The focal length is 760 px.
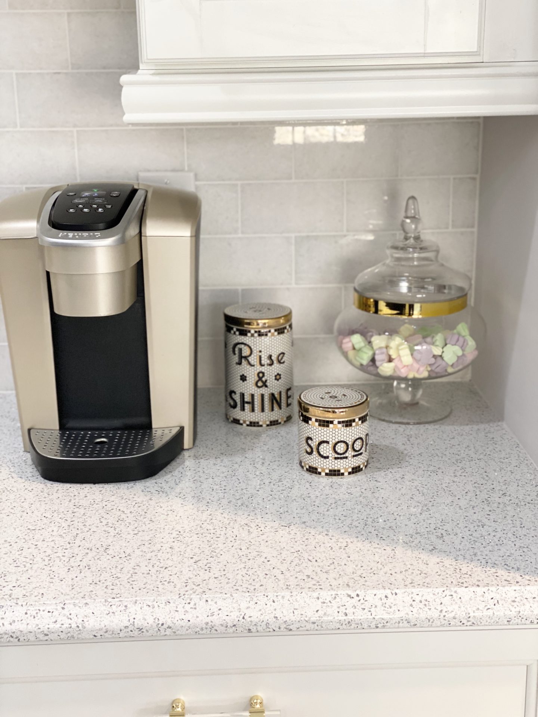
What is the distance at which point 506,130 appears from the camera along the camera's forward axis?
1.14m

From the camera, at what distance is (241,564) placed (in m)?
0.81

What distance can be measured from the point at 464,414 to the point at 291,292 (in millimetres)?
361

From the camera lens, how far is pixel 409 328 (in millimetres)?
1133

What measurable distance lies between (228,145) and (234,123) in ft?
0.12

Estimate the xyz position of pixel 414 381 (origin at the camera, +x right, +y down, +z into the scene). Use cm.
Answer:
(23, 4, 122)

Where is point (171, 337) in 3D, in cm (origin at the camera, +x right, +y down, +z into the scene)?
(-13, -3, 104)

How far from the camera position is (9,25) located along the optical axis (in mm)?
1198

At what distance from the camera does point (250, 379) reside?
1159 mm

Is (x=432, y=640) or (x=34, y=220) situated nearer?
(x=432, y=640)

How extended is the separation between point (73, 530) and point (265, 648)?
0.87ft

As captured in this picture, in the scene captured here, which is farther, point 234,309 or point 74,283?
point 234,309

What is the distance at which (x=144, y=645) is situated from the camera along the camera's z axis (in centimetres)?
78

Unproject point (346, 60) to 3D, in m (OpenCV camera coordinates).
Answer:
(0.10, -0.37, 0.94)

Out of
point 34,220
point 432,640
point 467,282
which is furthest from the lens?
point 467,282

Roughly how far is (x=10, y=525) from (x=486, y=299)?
82 centimetres

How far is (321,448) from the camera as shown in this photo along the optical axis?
100 centimetres

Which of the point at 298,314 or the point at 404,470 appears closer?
the point at 404,470

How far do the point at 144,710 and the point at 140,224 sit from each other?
58cm

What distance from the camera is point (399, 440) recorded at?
1.13m

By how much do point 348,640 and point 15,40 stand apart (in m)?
1.01

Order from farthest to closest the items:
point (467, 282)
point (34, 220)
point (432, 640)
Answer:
point (467, 282)
point (34, 220)
point (432, 640)

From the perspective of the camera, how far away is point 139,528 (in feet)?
2.93
